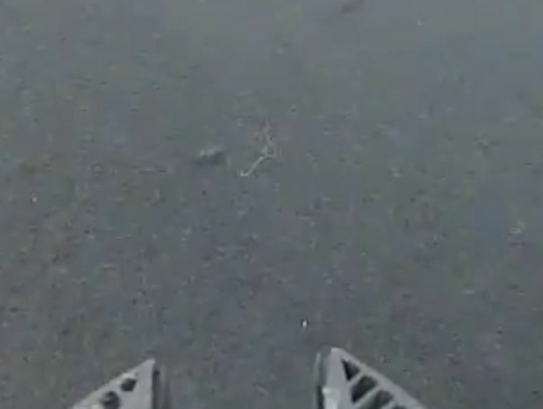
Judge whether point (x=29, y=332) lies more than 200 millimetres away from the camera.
Yes
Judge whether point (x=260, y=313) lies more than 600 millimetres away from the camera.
No
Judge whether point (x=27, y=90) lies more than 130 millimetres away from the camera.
Yes
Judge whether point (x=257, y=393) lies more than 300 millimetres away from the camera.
No
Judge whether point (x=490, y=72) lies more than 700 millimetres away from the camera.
No
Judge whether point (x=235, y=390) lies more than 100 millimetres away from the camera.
Yes
